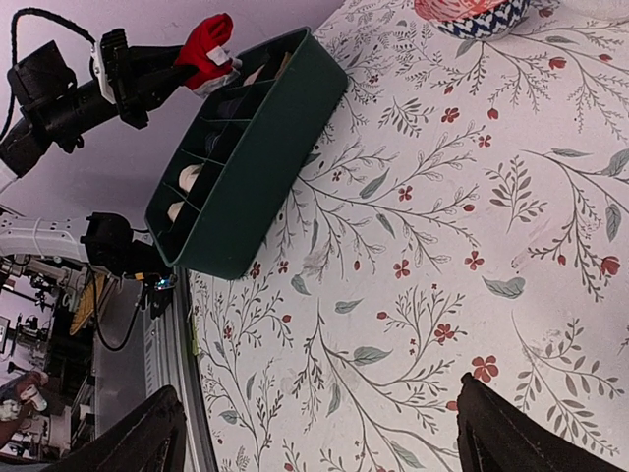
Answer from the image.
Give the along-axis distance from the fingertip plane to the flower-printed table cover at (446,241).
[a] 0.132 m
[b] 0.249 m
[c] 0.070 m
a
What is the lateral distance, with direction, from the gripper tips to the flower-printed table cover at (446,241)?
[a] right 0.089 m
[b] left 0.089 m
a
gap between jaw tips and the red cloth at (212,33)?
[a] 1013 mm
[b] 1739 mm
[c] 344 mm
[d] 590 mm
c
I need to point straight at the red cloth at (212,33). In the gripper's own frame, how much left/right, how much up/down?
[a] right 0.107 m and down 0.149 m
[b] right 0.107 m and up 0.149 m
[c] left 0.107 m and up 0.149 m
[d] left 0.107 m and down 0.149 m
c
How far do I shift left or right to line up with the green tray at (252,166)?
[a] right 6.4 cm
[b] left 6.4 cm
b
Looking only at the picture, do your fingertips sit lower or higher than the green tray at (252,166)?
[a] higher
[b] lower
b
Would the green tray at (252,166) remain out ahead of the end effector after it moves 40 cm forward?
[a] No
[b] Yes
a
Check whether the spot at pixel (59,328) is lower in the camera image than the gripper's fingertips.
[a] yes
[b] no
b
